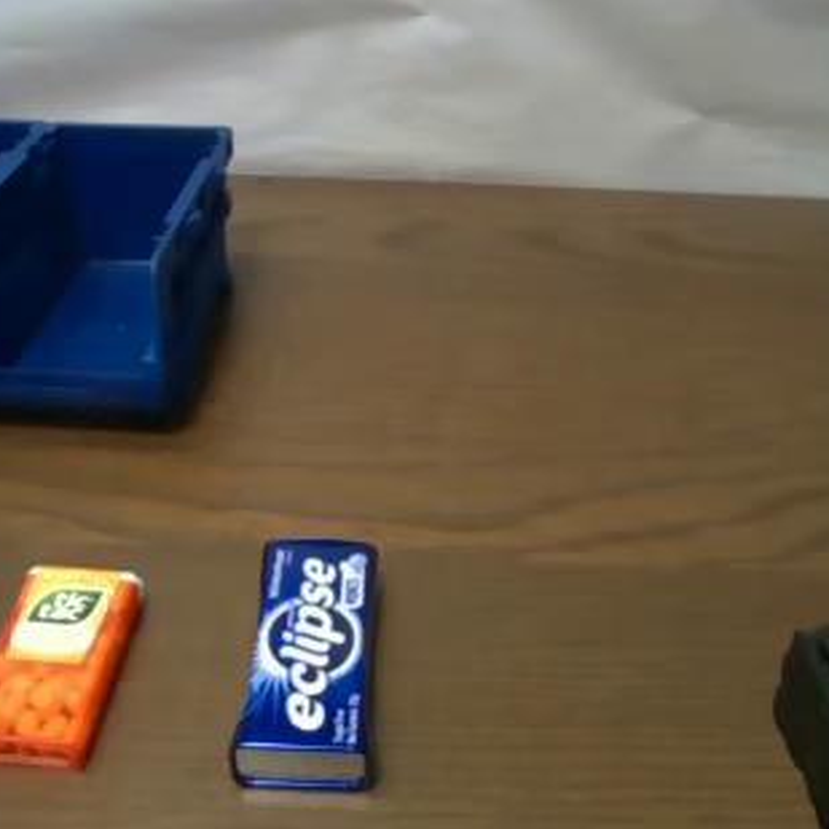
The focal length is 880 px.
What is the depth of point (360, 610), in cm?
27.7
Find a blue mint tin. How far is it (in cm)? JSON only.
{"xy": [299, 741], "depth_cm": 24.1}
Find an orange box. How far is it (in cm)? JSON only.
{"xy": [44, 685], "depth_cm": 26.0}
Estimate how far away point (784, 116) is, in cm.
56.8
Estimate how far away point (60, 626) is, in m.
0.28
